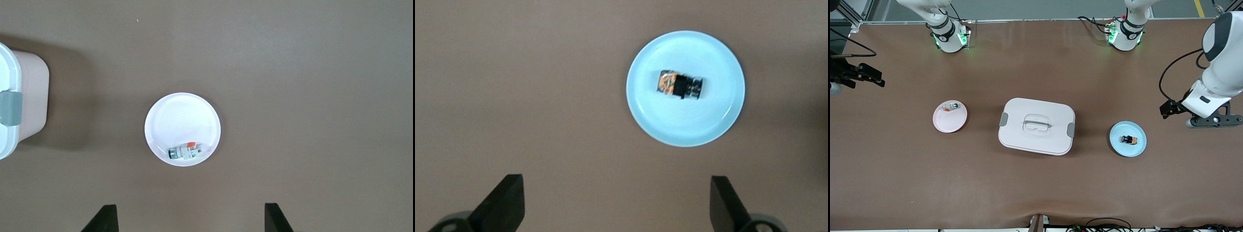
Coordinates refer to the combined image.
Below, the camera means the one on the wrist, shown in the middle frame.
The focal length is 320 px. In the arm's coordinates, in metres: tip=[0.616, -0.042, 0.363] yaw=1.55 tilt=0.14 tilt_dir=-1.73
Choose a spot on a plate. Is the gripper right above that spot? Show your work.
Plate: at (688, 123)
Going straight down, the gripper lands at: (662, 95)
Gap right in the picture ≈ 0.041 m
Gap up in the picture ≈ -0.047 m
Picture right, in the arm's axes = (cos(yaw), sin(yaw)) = (cos(1.55), sin(1.55)) = (0.021, 1.000)
Picture up, in the arm's axes = (-sin(yaw), cos(yaw)) = (-1.000, 0.021)
Move = gap right · picture right + gap up · picture up = 0.041 · (0.021, 1.000) + (-0.047) · (-1.000, 0.021) = (0.048, 0.040) m
Target = tip + move = (0.616, -0.042) + (0.048, 0.040) = (0.664, -0.002) m
Length of the move = √(0.048² + 0.040²) = 0.062 m
Lined up (within 0.02 m)? 0.062 ≥ 0.02, so no
